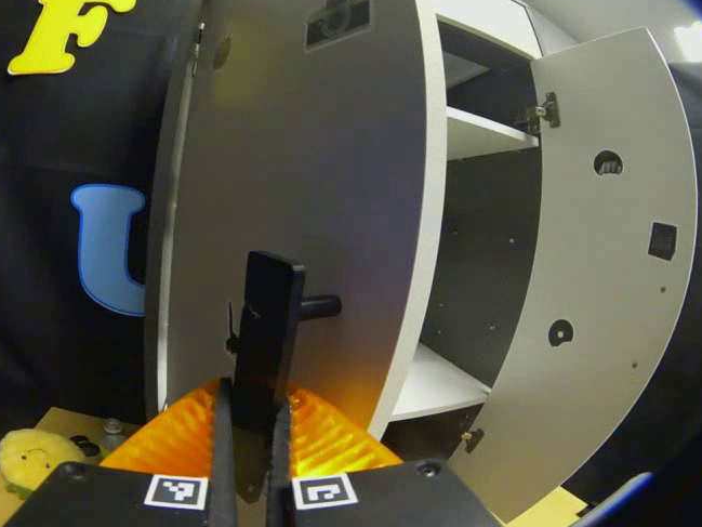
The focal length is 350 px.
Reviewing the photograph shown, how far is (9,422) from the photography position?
500 mm

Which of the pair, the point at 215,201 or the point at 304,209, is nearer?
the point at 304,209

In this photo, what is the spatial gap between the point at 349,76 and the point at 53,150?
701 mm

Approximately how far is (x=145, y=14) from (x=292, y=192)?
31.44 inches

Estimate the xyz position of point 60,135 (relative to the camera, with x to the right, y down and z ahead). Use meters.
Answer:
(-0.575, -0.294, 0.471)

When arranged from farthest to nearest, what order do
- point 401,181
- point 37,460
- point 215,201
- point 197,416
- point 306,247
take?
point 37,460, point 215,201, point 306,247, point 401,181, point 197,416

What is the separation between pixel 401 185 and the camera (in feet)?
0.40

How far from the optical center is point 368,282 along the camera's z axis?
135 mm

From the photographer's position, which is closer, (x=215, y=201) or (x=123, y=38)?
(x=215, y=201)

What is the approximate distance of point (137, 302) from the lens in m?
0.63

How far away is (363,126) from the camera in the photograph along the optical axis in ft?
0.44

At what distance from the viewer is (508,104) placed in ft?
1.65

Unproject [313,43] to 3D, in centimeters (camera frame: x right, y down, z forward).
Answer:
(-1.1, -12.9, 14.8)

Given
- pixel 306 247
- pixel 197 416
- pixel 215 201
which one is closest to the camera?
pixel 197 416

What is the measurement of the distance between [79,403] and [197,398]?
0.84 metres

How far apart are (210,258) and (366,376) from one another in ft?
0.50

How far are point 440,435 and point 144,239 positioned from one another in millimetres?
758

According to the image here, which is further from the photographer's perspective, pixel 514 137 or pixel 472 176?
pixel 472 176

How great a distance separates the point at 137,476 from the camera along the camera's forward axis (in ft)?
0.19

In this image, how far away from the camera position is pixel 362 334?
5.36 inches

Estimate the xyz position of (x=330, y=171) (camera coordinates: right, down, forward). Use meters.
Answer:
(-0.008, -0.046, 0.148)

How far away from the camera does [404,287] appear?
0.410ft

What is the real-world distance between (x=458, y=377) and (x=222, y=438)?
0.59m
